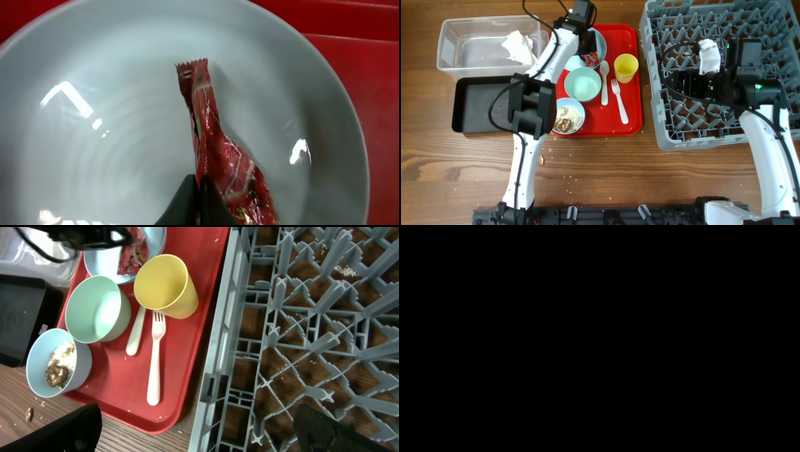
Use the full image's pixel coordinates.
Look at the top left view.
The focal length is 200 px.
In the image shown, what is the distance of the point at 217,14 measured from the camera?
95mm

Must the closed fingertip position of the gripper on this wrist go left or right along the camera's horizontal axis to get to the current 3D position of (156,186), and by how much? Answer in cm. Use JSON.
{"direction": "left", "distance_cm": 2.2}

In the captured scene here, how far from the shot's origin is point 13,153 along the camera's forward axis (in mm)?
98

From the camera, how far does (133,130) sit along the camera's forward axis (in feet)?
0.342

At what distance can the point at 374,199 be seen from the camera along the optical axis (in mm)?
122

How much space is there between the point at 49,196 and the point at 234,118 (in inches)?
4.10

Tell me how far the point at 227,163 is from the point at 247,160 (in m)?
0.011

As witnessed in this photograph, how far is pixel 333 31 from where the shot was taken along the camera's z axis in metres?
0.110

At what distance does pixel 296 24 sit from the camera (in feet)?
0.351

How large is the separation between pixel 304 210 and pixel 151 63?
113mm

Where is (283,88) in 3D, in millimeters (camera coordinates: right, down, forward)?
(44, -13, 106)

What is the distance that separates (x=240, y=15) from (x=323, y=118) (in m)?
0.065

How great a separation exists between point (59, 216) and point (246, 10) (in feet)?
0.450

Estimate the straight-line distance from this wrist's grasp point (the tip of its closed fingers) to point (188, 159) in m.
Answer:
0.017

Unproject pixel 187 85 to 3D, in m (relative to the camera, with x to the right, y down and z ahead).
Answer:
(-0.006, -0.014, 0.103)

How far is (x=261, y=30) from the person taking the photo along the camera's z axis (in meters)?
0.095

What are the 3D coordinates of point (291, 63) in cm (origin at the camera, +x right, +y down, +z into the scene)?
(4.5, -2.4, 9.9)

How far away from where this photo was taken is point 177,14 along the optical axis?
3.79 inches

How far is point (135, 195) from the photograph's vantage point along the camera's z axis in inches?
4.22

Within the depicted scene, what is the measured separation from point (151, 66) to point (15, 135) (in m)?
0.074

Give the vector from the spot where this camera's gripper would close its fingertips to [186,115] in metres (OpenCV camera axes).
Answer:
(-0.006, -0.033, 0.011)
